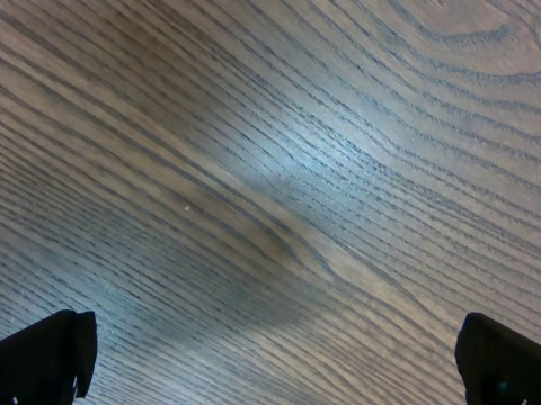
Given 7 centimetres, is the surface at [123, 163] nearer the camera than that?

no

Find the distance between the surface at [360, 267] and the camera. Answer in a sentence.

Judging by eye, the surface at [360, 267] is 17.2 centimetres from the camera.

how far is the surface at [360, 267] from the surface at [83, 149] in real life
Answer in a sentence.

In the real scene, the surface at [83, 149] and the surface at [360, 267] are separated by 13.0 centimetres, point to point.

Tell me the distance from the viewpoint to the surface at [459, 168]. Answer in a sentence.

The depth of the surface at [459, 168] is 17.1 centimetres.

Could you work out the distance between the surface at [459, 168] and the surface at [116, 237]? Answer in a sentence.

A straight line from the surface at [459, 168] to the surface at [116, 237] would be 15.7 centimetres long.

